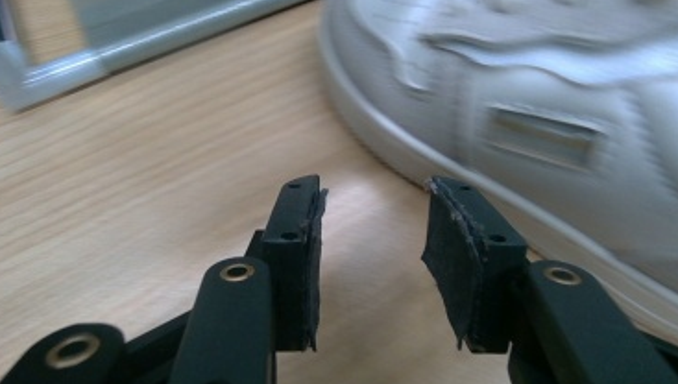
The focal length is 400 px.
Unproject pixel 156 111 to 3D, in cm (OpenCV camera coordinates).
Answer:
(-6.7, -3.0, 14.7)

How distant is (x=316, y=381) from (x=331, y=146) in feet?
0.244

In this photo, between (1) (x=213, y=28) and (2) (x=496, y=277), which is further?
(1) (x=213, y=28)

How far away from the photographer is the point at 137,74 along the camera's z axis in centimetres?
15.5

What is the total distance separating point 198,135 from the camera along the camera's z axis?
0.142 m

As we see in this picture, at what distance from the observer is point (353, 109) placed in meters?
0.136

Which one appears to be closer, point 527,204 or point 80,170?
point 527,204

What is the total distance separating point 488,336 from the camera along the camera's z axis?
0.248 ft

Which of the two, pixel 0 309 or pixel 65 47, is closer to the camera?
pixel 0 309

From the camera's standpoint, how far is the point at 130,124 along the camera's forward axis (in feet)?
0.472

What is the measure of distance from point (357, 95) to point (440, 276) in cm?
6.9

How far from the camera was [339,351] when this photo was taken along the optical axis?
0.360 ft

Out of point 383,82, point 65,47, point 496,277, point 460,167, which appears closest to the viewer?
point 496,277

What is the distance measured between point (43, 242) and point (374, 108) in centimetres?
11.1

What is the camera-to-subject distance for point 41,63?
143mm

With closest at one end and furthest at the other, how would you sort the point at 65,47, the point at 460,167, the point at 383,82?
1. the point at 460,167
2. the point at 383,82
3. the point at 65,47

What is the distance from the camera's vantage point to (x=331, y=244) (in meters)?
0.124

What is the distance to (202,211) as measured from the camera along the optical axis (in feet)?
0.420

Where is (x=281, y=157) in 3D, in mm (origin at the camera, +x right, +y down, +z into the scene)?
(-20, -12, 138)

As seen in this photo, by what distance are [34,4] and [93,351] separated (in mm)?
185

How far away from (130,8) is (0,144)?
7.6 cm

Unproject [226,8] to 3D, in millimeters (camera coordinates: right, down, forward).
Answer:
(-46, -75, 163)

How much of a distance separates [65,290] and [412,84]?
118mm
